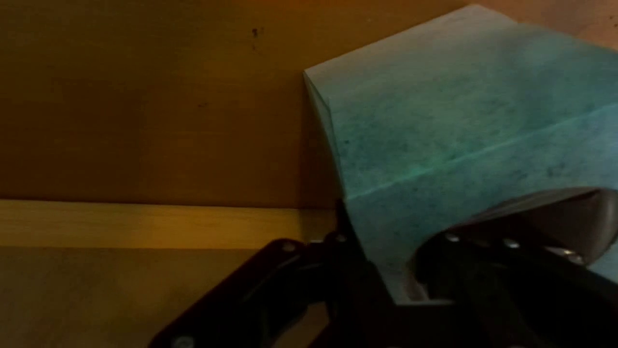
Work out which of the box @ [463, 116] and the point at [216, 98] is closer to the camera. the box @ [463, 116]
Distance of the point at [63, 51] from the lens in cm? approx. 20.3 cm
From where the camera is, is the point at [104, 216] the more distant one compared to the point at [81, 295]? yep
